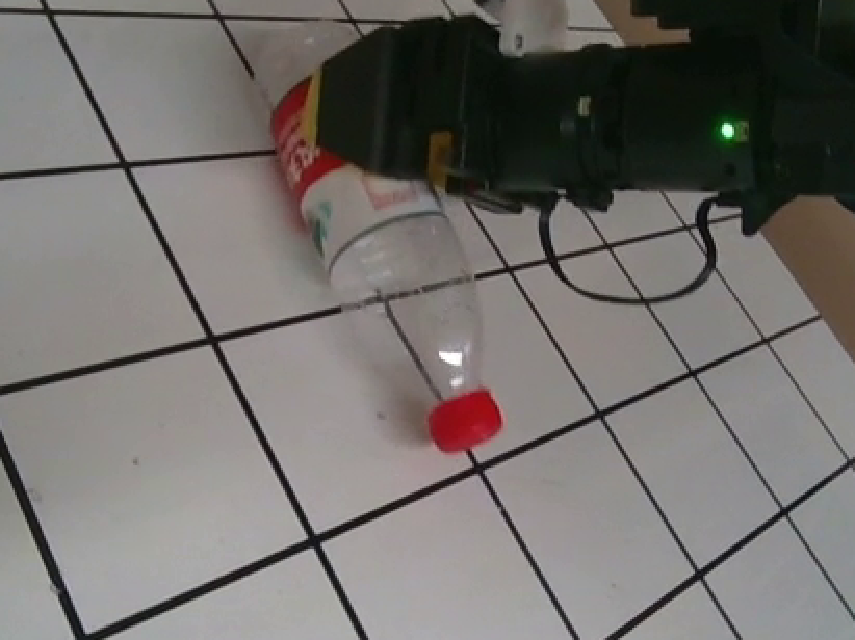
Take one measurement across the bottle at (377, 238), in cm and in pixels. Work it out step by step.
Physical span ≈ 6.3 cm
Endpoints: (324, 265), (441, 207)
Span in pixels = √((441 − 324)² + (265 − 207)²) = 131 px
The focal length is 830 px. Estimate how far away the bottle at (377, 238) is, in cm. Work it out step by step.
Depth = focal length × physical span / span in pixels = 830 × 6.3 / 131 = 39.9 cm
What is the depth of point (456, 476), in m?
0.393
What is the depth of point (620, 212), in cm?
57.3
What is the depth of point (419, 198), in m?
0.389
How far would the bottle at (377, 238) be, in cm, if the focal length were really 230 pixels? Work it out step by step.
Depth = focal length × physical span / span in pixels = 230 × 6.3 / 131 = 11.1 cm
